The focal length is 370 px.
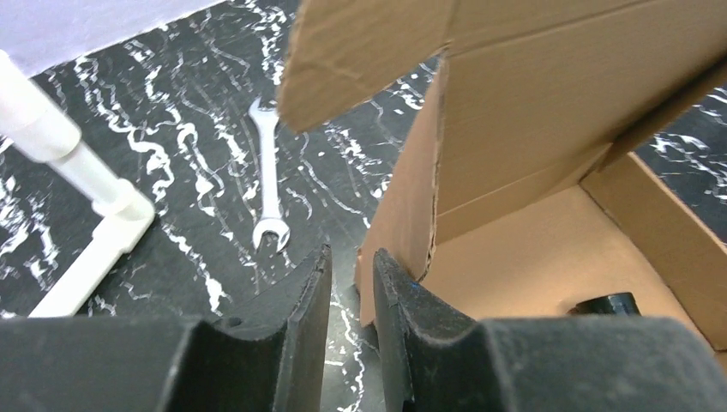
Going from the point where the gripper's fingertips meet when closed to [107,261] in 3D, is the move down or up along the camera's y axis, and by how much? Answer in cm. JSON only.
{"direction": "down", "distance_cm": 2.6}

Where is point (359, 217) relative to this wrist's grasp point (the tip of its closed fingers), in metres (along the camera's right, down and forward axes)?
(0.005, -0.010, 0.206)

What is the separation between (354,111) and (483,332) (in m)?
0.40

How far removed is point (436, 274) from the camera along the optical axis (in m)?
0.33

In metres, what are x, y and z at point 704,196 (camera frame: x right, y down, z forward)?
(0.354, -0.013, 0.372)

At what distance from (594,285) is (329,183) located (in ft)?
0.85

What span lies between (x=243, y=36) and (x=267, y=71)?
7.3 cm

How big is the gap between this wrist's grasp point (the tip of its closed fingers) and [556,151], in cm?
18.5

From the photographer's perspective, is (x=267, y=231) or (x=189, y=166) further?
(x=189, y=166)

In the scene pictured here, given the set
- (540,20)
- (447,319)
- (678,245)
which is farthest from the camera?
(678,245)

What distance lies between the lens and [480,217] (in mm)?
324

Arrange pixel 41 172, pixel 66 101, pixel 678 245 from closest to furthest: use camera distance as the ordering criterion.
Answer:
pixel 678 245 < pixel 41 172 < pixel 66 101

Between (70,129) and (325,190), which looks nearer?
(70,129)

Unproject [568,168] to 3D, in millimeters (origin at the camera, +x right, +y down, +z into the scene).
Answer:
(179, -35, 311)

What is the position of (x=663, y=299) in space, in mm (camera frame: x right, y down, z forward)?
(270, 79, 322)

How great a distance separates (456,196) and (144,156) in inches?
12.60

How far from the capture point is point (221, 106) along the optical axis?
1.358ft

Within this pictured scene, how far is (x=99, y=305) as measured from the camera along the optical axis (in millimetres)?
313

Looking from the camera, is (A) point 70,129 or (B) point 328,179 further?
(B) point 328,179

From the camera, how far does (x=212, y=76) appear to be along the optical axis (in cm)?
43.5

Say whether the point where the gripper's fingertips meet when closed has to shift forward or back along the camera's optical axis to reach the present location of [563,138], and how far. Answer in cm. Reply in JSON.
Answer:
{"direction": "forward", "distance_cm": 8.4}

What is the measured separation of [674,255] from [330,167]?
12.47 inches

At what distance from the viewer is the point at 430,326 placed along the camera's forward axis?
7.1 cm

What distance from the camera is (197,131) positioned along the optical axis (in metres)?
0.40

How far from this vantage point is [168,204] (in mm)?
357

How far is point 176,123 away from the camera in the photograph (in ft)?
1.32

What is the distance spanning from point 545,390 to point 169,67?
20.14 inches
